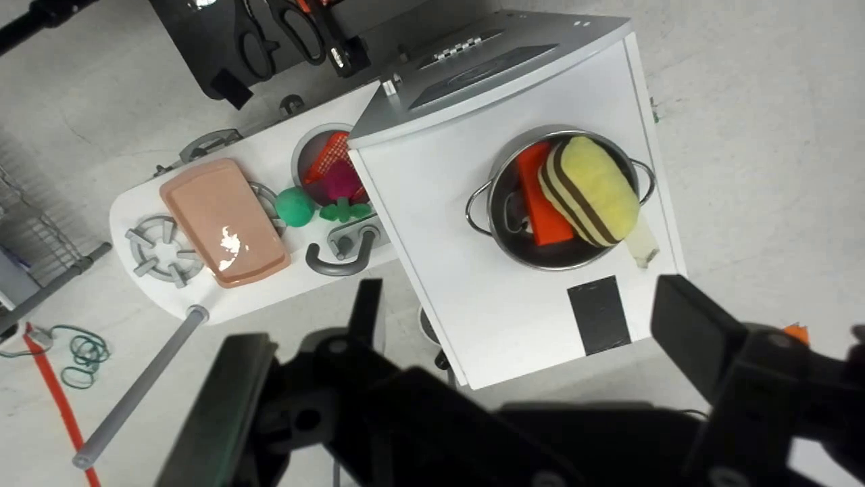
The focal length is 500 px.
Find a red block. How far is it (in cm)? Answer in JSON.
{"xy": [540, 212], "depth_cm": 42.4}
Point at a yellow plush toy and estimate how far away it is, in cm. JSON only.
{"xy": [599, 189], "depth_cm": 37.5}
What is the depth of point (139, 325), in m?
1.607
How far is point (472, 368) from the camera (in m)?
0.560
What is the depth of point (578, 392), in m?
1.651
